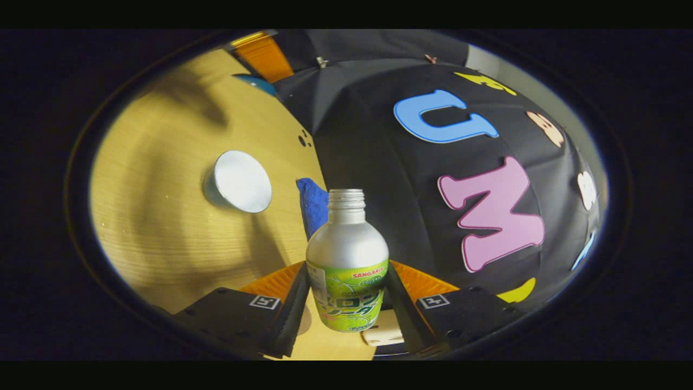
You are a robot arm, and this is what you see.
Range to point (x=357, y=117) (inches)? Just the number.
20.0
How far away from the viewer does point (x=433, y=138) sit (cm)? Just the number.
41.1
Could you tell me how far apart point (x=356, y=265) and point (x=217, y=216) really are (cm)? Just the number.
16.2
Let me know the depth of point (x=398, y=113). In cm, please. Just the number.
43.5
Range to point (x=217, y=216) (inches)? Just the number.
5.5
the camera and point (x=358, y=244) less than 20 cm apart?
Yes
